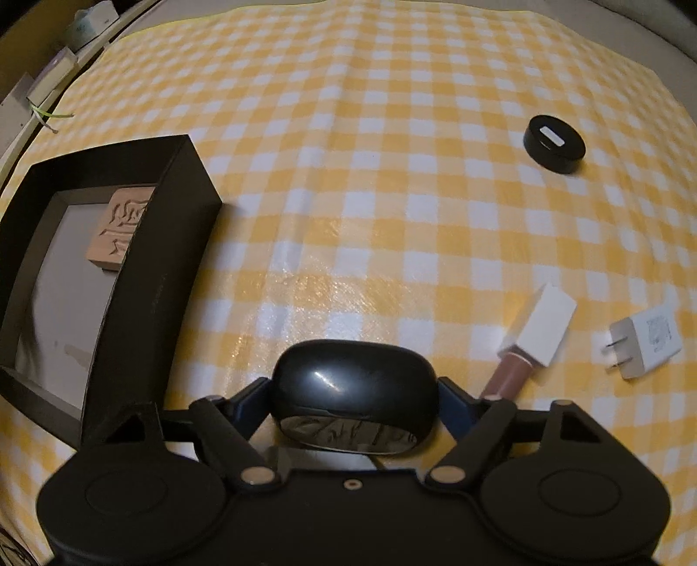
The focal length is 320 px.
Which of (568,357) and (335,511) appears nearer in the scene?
(335,511)

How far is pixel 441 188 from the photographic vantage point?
19.5 cm

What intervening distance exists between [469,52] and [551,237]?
226 mm

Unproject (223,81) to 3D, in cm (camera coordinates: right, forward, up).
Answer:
(-13.8, 26.1, 22.9)

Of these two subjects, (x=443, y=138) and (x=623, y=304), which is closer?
(x=623, y=304)

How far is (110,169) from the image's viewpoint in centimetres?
17.3

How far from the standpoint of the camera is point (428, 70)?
0.24 metres

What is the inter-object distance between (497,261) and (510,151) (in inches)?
3.74

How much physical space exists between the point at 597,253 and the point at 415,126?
0.16m

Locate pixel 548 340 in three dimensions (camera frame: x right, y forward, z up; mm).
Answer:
(90, 132, -18)

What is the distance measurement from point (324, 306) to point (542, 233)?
0.14 meters

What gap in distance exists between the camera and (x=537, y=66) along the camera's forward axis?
0.23 m

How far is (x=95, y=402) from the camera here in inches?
4.05

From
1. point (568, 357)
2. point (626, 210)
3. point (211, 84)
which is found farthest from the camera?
point (211, 84)

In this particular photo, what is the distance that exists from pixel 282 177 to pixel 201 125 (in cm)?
12.0

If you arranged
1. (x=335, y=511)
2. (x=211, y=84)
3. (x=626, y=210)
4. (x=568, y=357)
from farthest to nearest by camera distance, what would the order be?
(x=211, y=84) > (x=626, y=210) > (x=568, y=357) > (x=335, y=511)

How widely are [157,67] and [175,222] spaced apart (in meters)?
0.34

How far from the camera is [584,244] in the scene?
17.2 cm

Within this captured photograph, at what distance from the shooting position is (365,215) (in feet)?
0.63

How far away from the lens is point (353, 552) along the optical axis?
0.04 metres

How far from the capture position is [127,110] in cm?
25.8

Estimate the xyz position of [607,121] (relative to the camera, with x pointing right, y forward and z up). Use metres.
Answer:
(0.242, 0.204, 0.173)

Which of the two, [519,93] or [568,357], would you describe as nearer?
[568,357]
